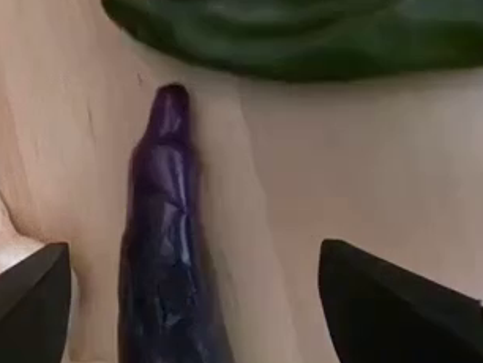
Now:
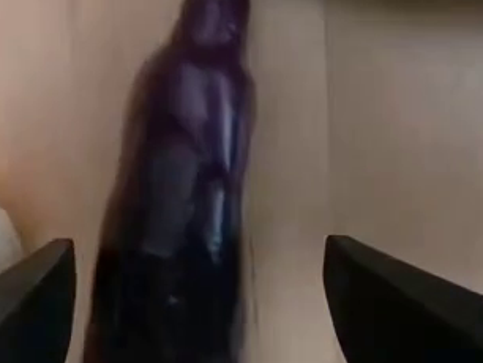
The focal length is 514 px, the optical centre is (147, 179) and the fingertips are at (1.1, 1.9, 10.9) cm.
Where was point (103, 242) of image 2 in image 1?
[120, 263]
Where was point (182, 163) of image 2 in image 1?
[159, 206]
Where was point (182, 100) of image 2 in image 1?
[154, 168]
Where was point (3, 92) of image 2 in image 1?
[54, 178]
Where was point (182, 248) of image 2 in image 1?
[165, 259]
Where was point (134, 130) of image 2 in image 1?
[130, 189]
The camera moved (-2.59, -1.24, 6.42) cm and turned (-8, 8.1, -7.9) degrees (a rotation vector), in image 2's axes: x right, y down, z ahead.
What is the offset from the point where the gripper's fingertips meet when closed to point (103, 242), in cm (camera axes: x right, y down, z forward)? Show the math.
In image 1: (120, 263)
Lens distortion: small
Corrected for the turn = (120, 263) rotated by (8, -8.1, 7.9) degrees = (41, 182)
Disparity in x = 41 − 103 = -62 px
Pixels from centre = 41 − 147 = -106 px
Depth = (focal length × move right − pixels from centre × move ahead) ÷ disparity = (514 × (-2.59) − (-106) × 6.42) ÷ (-62) = (-1331.26 − (-680.52)) ÷ (-62) = -650.74 ÷ (-62) = 10.5 cm
Right of the camera = (x − centre x) × depth ÷ focal length = (103 − 147) × 10.5 ÷ 514 = -0.9 cm
Down from the camera = (y − centre y) × depth ÷ focal length = (242 − 179) × 10.5 ÷ 514 = 1.3 cm
Offset = (right, down, depth) − fingertips = (-0.9, 1.3, 10.5) − (1.1, 1.9, 10.9) = (-2.0, -0.6, -0.4) cm
Would the fingertips close on that exact spot? yes
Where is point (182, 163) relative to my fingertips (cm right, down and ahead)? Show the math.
In image 1: (159, 206)
Lens distortion: small
Corrected for the turn = (159, 206) rotated by (8, -8.1, 7.9) degrees = (87, 130)
Disparity in x = 87 − 182 = -95 px
Pixels from centre = 87 − 147 = -60 px
Depth = (focal length × move right − pixels from centre × move ahead) ÷ disparity = (514 × (-2.59) − (-60) × 6.42) ÷ (-95) = (-1331.26 − (-385.2)) ÷ (-95) = -946.06 ÷ (-95) = 10.0 cm
Right of the camera = (x − centre x) × depth ÷ focal length = (182 − 147) × 10.0 ÷ 514 = 0.7 cm
Down from the camera = (y − centre y) × depth ÷ focal length = (163 − 179) × 10.0 ÷ 514 = -0.3 cm
Offset = (right, down, depth) − fingertips = (0.7, -0.3, 10.0) − (1.1, 1.9, 10.9) = (-0.4, -2.2, -0.9) cm
Would the fingertips close on that exact spot? no
